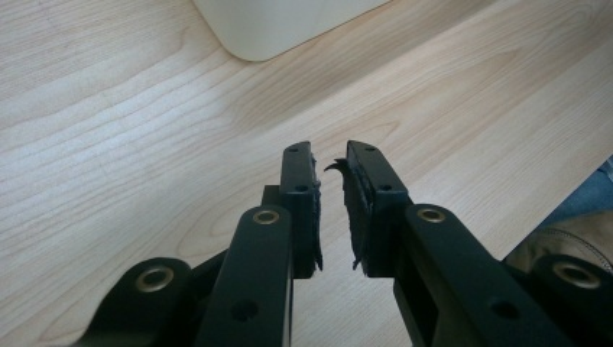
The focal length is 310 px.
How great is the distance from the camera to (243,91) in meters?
0.21

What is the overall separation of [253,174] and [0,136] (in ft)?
0.46

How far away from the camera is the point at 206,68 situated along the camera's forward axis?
21.0 cm

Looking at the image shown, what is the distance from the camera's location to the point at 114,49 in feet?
0.65

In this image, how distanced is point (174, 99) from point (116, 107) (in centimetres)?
3.4

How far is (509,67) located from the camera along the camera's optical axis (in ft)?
0.89

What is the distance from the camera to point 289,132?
21.3 cm

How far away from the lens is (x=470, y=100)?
0.830 feet

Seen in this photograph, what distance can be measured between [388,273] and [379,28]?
222 mm

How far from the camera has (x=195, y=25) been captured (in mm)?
215

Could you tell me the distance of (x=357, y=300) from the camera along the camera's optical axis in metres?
0.20

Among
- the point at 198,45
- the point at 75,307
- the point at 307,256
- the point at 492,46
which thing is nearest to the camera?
the point at 307,256

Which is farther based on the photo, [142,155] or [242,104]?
[242,104]

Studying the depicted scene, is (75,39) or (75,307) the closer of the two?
(75,307)

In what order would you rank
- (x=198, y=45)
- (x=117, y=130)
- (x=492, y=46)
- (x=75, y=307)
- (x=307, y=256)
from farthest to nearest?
1. (x=492, y=46)
2. (x=198, y=45)
3. (x=117, y=130)
4. (x=75, y=307)
5. (x=307, y=256)

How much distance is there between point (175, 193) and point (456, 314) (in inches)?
6.78

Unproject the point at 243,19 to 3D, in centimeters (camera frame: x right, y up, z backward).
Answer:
(-3.5, 8.5, -17.2)

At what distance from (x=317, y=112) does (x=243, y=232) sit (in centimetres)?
16.3

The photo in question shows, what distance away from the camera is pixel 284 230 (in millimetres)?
69

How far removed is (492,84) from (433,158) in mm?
93

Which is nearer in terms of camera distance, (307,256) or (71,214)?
(307,256)

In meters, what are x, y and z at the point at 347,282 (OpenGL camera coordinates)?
(0.026, -0.069, -0.198)

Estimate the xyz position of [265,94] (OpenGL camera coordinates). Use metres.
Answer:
(-0.028, 0.054, -0.215)
